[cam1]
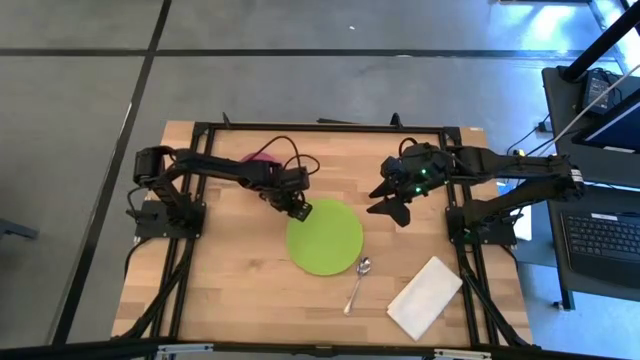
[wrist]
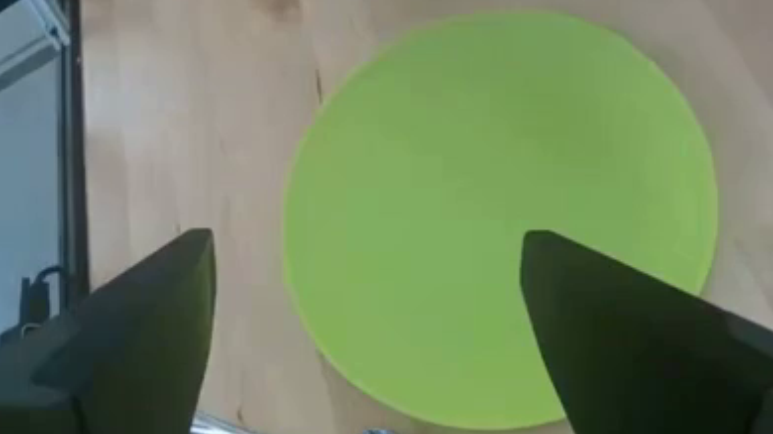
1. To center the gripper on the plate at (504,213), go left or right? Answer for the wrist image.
right
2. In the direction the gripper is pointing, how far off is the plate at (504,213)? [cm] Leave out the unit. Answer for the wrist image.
24.9
